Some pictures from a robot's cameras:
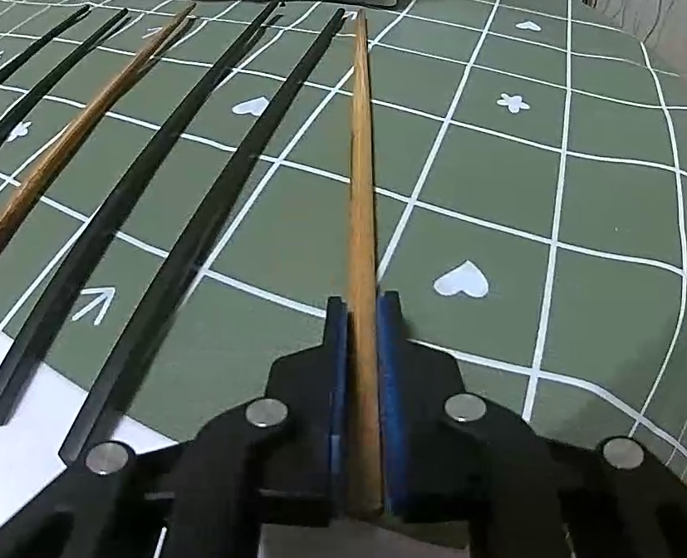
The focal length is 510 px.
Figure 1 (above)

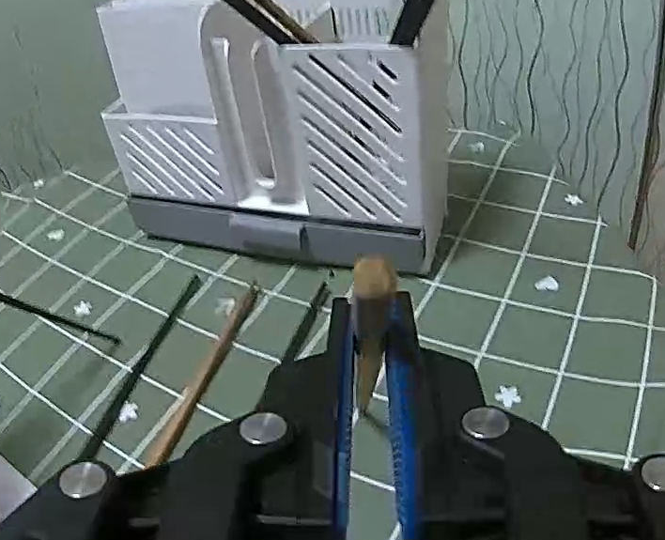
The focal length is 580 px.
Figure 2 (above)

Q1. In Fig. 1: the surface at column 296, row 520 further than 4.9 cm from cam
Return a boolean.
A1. true

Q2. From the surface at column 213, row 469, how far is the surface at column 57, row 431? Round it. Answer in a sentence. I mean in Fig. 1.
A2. The straight-line distance between the surface at column 213, row 469 and the surface at column 57, row 431 is 7 cm.

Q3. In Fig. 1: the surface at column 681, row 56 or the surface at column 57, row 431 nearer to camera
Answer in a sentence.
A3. When the surface at column 681, row 56 and the surface at column 57, row 431 are compared by distance to the camera, the closer is the surface at column 57, row 431.

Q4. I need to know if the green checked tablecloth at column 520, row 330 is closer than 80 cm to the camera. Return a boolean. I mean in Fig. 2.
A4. true

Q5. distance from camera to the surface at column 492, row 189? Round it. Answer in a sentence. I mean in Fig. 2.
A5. Measured from the camera, the surface at column 492, row 189 is 45 cm away.

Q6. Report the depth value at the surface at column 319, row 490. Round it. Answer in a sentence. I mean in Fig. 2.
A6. The distance from the camera to the surface at column 319, row 490 is 7 cm.

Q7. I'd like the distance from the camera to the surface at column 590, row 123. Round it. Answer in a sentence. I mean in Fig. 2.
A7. The z-distance from the camera to the surface at column 590, row 123 is 66 cm.

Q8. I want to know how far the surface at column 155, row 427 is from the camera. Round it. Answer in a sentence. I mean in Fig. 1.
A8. From the look of it, the surface at column 155, row 427 is 12 cm from the camera.

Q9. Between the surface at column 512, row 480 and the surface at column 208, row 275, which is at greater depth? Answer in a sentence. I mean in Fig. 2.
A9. Between the surface at column 512, row 480 and the surface at column 208, row 275, the one lying at greater depth is the surface at column 208, row 275.

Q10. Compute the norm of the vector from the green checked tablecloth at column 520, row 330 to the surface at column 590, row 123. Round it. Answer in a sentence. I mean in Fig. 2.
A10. Measured point to point, the green checked tablecloth at column 520, row 330 and the surface at column 590, row 123 are 44 cm apart.

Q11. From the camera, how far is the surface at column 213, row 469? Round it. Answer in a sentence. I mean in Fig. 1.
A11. The distance from the camera to the surface at column 213, row 469 is 7 cm.

